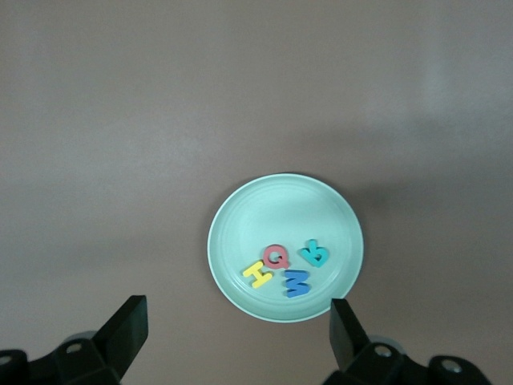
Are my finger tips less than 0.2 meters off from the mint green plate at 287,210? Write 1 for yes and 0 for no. 0
